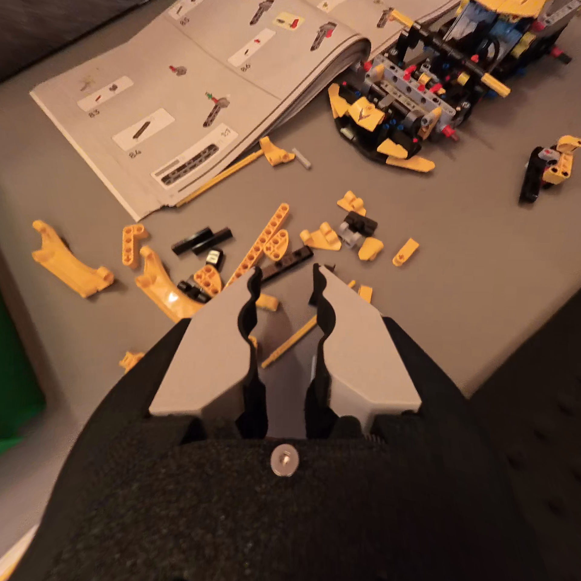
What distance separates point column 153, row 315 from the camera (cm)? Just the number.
17.2
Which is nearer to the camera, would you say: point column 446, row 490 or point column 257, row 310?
point column 446, row 490
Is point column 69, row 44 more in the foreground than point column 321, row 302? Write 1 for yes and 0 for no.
0
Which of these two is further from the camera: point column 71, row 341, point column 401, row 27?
point column 401, row 27
